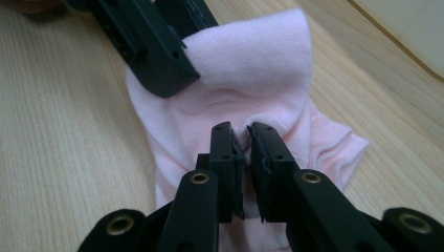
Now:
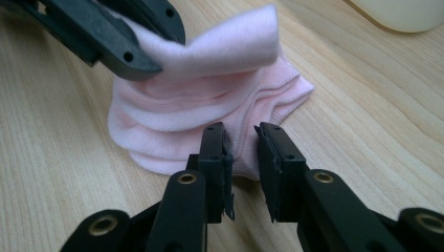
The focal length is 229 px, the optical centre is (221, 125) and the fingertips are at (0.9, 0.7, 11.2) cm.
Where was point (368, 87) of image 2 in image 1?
[427, 139]
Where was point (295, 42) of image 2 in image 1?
[351, 83]
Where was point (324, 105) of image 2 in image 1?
[384, 155]
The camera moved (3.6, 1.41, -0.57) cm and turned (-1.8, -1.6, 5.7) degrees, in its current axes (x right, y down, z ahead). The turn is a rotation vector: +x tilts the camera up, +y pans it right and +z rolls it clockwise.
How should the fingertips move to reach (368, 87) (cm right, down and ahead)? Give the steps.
Match in image 1: (427, 139)
Lens distortion: small
With the camera's turn undone = (427, 139) rotated by (1.8, 1.6, -5.7) degrees = (439, 111)
Disparity in x = 439 - 368 = 71 px
Pixels from centre = 439 - 221 = 218 px
Depth = (focal length * move right - pixels from centre * move ahead) / disparity = (229 * 3.6 - 218 * (-0.57)) / 71 = (824.4 - (-124.26)) / 71 = 948.66 / 71 = 13.4 cm
Right of the camera = (x - centre x) * depth / focal length = (368 - 221) * 13.4 / 229 = 8.6 cm
Down from the camera = (y - centre y) * depth / focal length = (87 - 125) * 13.4 / 229 = -2.2 cm
From the fingertips = (right, down, depth) - fingertips = (8.6, -2.2, 13.4) - (0.9, 0.7, 11.2) = (7.7, -2.9, 2.2) cm
Between the fingers? no
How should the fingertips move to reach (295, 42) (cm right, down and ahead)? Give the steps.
Match in image 1: (351, 83)
Lens distortion: small
With the camera's turn undone = (351, 83) rotated by (1.8, 1.6, -5.7) degrees = (355, 61)
Disparity in x = 355 - 295 = 60 px
Pixels from centre = 355 - 221 = 134 px
Depth = (focal length * move right - pixels from centre * move ahead) / disparity = (229 * 3.6 - 134 * (-0.57)) / 60 = (824.4 - (-76.38)) / 60 = 900.78 / 60 = 15.0 cm
Right of the camera = (x - centre x) * depth / focal length = (295 - 221) * 15.0 / 229 = 4.8 cm
Down from the camera = (y - centre y) * depth / focal length = (42 - 125) * 15.0 / 229 = -5.4 cm
From the fingertips = (right, down, depth) - fingertips = (4.8, -5.4, 15.0) - (0.9, 0.7, 11.2) = (3.9, -6.1, 3.8) cm
Between the fingers? no
